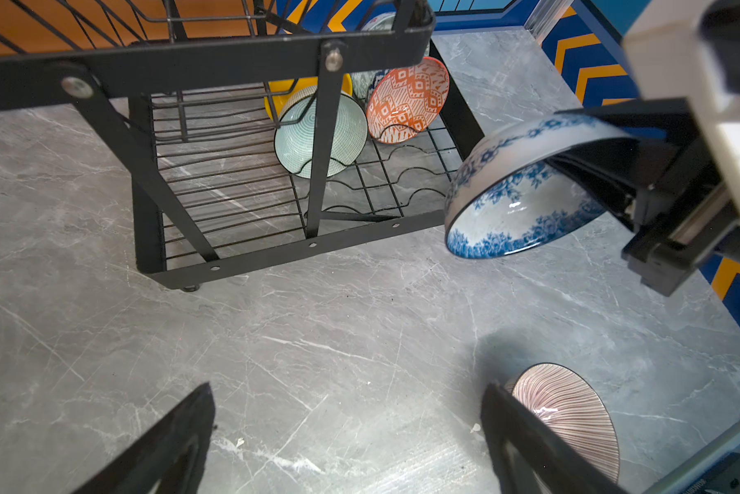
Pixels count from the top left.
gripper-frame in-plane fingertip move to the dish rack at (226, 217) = 14.9 cm left, then 4.1 cm down
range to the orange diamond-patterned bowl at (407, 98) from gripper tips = 41.0 cm
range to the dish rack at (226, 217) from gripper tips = 30.2 cm
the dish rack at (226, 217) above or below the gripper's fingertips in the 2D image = above
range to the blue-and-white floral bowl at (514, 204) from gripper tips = 21.2 cm
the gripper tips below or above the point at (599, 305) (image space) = below
